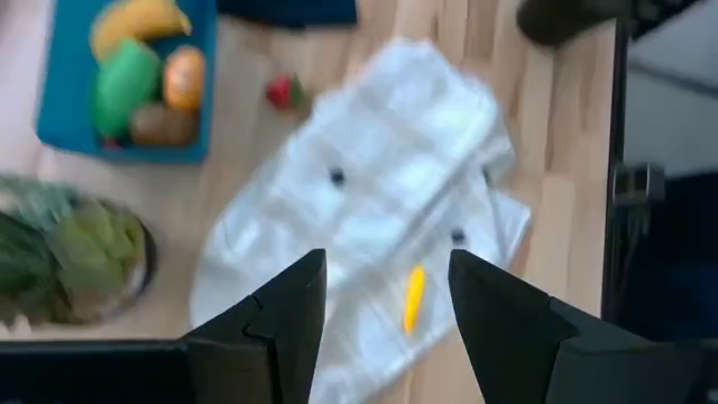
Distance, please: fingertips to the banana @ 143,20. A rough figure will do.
39cm
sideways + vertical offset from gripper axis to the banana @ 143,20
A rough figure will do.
left: 23cm, then up: 11cm
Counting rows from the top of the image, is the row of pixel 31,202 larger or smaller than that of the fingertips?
smaller
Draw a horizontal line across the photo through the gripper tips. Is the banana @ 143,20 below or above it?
above
